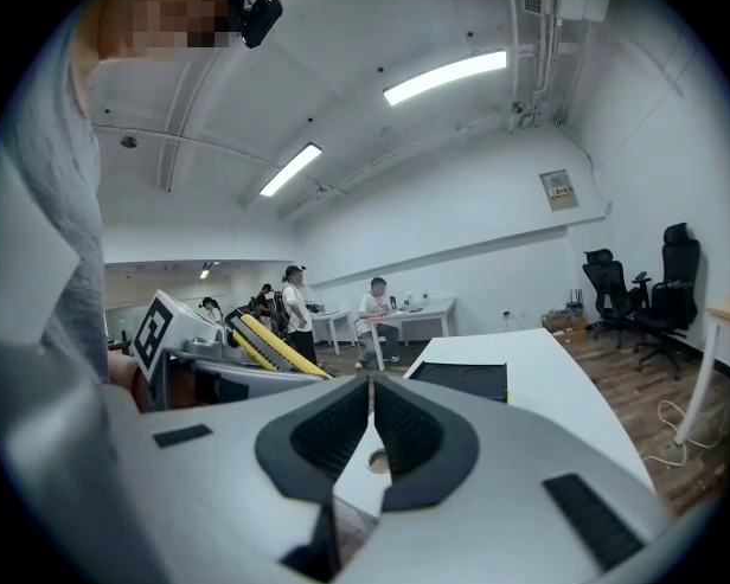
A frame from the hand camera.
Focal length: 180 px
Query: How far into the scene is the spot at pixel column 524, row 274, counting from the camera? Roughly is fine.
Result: 1.9 m
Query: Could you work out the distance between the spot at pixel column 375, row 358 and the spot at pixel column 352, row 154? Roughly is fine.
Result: 3.1 m
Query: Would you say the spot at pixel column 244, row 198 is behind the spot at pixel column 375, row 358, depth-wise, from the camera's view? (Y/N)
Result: Y
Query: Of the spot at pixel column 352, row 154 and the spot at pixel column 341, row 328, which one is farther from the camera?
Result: The spot at pixel column 341, row 328
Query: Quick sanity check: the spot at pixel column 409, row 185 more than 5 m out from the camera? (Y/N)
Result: N
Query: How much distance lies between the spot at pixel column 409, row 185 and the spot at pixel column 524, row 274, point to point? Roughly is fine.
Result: 2.1 m
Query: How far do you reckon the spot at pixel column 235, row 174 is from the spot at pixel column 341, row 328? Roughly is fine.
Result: 3.5 m
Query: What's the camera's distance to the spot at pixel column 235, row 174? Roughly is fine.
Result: 2.3 m
